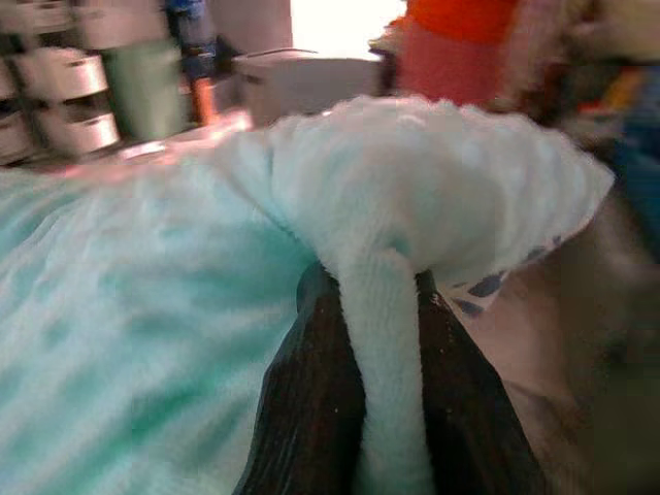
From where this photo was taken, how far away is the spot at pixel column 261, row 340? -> 9.5 centimetres
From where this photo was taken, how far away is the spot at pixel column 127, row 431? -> 8.1 centimetres
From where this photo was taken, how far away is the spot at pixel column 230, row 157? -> 11.9 centimetres
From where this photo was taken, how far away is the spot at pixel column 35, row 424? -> 8.9 centimetres
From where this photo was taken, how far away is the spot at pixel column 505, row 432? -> 5.5 centimetres
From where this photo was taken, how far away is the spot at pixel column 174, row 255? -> 10.2 centimetres
